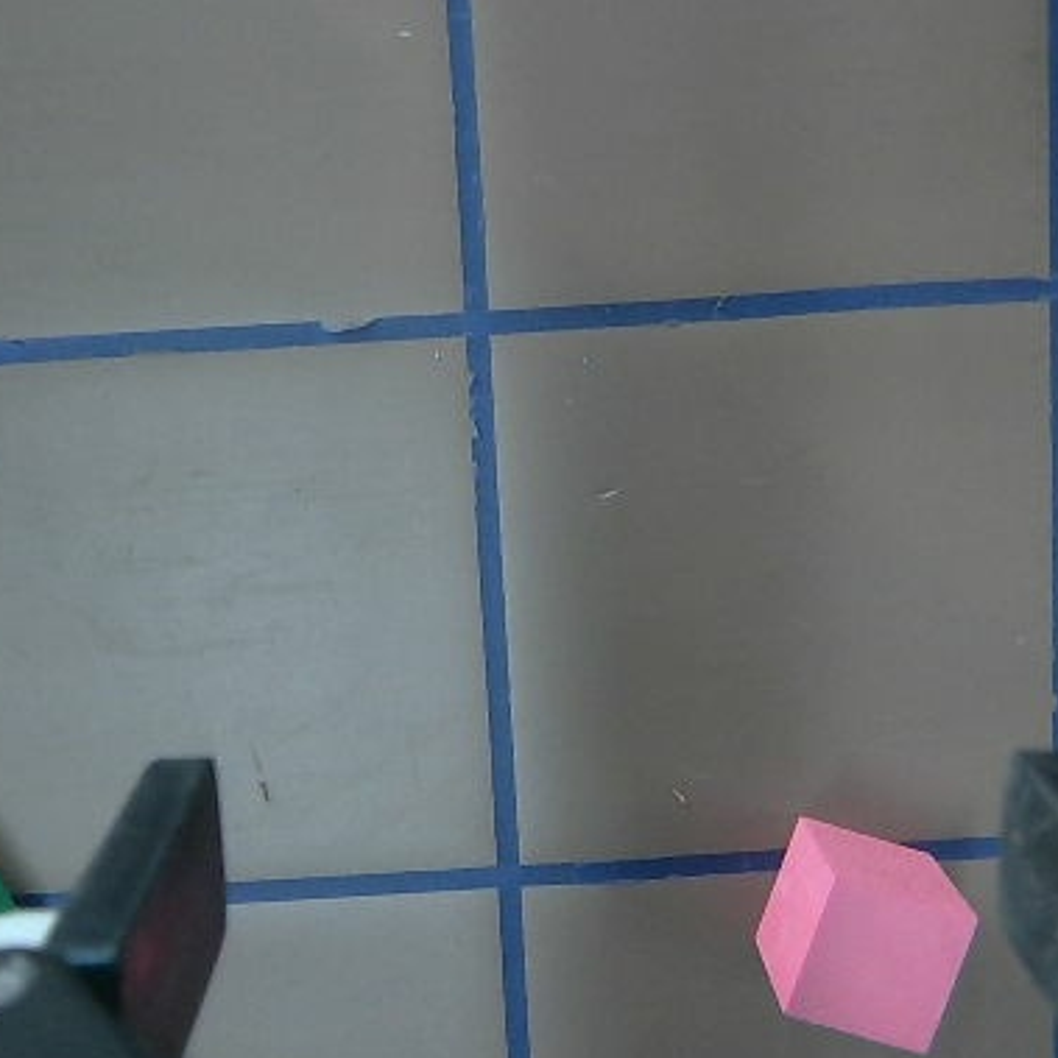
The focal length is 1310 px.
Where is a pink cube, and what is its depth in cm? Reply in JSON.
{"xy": [863, 939], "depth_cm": 49.4}
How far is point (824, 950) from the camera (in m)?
0.495
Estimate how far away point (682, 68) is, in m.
0.519
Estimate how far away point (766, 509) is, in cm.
54.2
